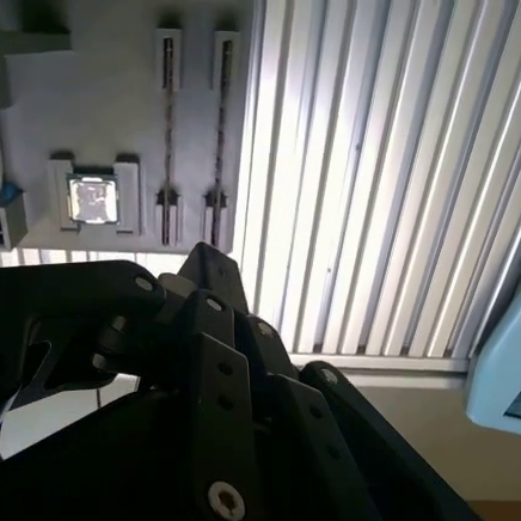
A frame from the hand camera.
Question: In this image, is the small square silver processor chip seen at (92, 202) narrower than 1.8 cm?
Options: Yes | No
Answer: No

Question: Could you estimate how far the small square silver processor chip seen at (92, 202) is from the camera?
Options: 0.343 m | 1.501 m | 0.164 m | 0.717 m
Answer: 0.343 m

